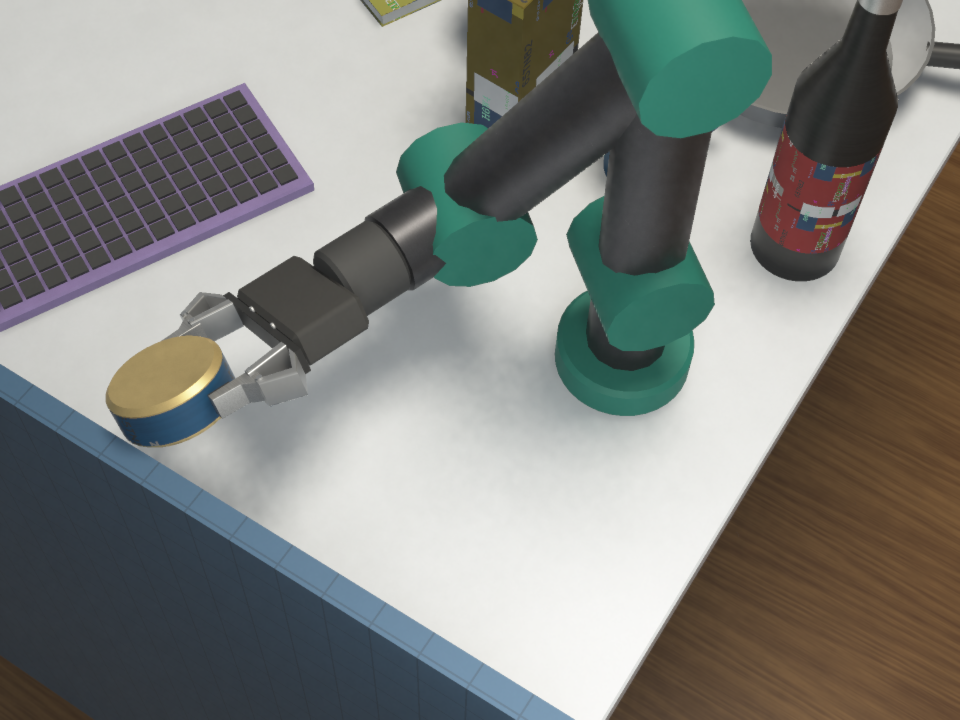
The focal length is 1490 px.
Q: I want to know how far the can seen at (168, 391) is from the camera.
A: Roughly 0.990 m
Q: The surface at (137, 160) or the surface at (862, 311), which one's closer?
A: The surface at (137, 160)
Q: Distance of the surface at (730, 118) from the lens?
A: Roughly 0.886 m
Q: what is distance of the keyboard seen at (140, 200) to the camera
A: Roughly 1.244 m
